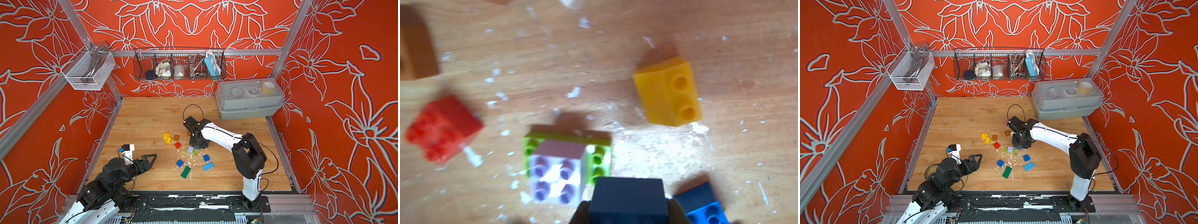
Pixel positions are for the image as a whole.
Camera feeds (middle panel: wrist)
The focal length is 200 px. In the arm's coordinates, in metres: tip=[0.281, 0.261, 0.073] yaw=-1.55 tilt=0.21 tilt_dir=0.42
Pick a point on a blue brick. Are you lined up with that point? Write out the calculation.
Blue brick: at (627, 197)
Spot straight below the gripper: (629, 210)
Error right in the picture ≈ -0.001 m
Error up in the picture ≈ 0.017 m
Picture right, in the arm's axes = (cos(yaw), sin(yaw)) = (cos(-1.55), sin(-1.55)) = (0.021, -1.000)
Picture up, in the arm's axes = (-sin(yaw), cos(yaw)) = (1.000, 0.021)
Move = error right × picture right + error up × picture up = -0.001 × (0.021, -1.000) + 0.017 × (1.000, 0.021) = (0.017, 0.001) m
Target = tip + move = (0.281, 0.261) + (0.017, 0.001) = (0.298, 0.262) m
Length of the move = √(0.017² + 0.001²) = 0.017 m
Lined up (within 0.02 m)? 0.017 < 0.02, so yes
